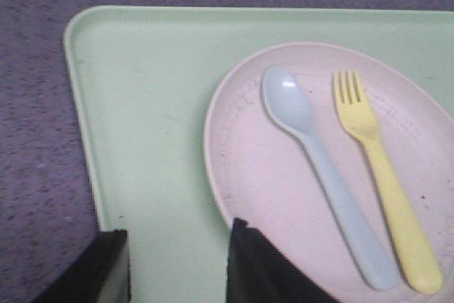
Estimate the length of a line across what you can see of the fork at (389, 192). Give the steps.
Real size ~ 16.1 cm
Endpoints: (339, 72), (431, 293)
Apparent size = sqrt((431 - 339)**2 + (293 - 72)**2) = 239 px
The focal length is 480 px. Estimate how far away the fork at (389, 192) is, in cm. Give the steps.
Distance = focal length * real size / apparent size = 480 * 16.1 / 239 = 32.3 cm
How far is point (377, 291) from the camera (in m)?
0.29
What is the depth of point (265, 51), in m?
0.33
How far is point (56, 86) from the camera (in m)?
0.31
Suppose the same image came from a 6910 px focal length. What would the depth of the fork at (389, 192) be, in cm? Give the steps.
Distance = focal length * real size / apparent size = 6910 * 16.1 / 239 = 465.5 cm
